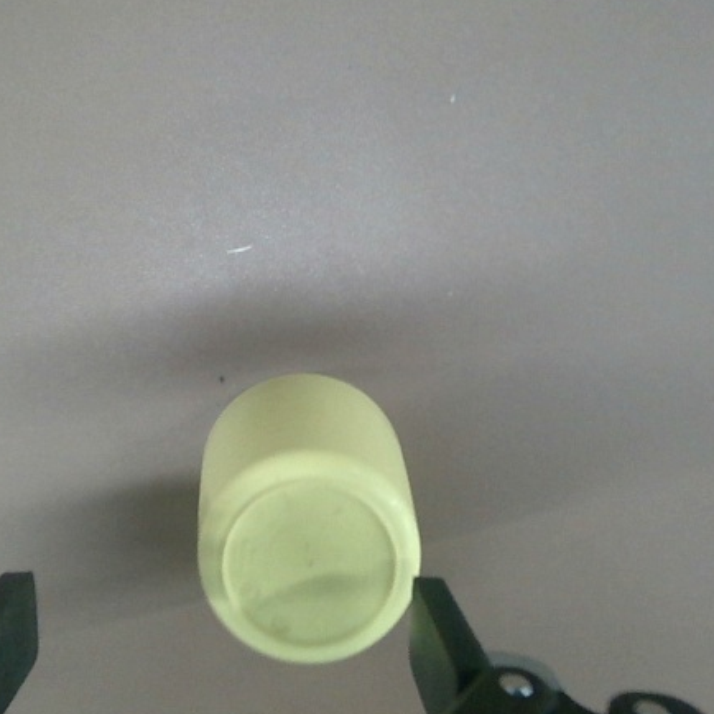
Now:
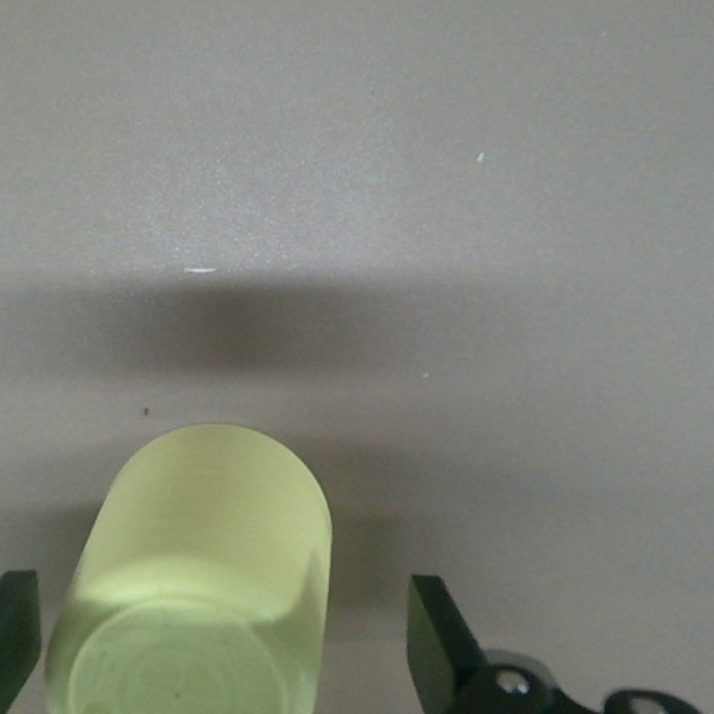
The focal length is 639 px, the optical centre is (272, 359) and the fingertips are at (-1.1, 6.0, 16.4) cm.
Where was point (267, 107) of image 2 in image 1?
[265, 102]
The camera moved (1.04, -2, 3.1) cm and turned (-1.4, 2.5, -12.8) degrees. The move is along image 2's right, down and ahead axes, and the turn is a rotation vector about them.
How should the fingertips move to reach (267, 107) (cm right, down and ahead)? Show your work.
Same point in image 1: (265, 102)
Lens distortion: small
Without the rotation = (265, 102) rotated by (1.4, -2.5, 12.8) degrees = (297, 86)
Parallax in x = 297 - 267 = 30 px
Pixels from centre = 297 - 272 = 25 px
Depth = (focal length * move right - pixels from centre * move ahead) / parallax = (639 * 1.04 - 25 * 3.1) / 30 = (664.56 - 77.5) / 30 = 587.06 / 30 = 19.6 cm
Right of the camera = (x - centre x) * depth / focal length = (267 - 272) * 19.6 / 639 = -0.2 cm
Down from the camera = (y - centre y) * depth / focal length = (107 - 359) * 19.6 / 639 = -7.7 cm
From the fingertips = (right, down, depth) - fingertips = (-0.2, -7.7, 19.6) - (-1.1, 6.0, 16.4) = (0.9, -13.7, 3.2) cm
Between the fingers? no
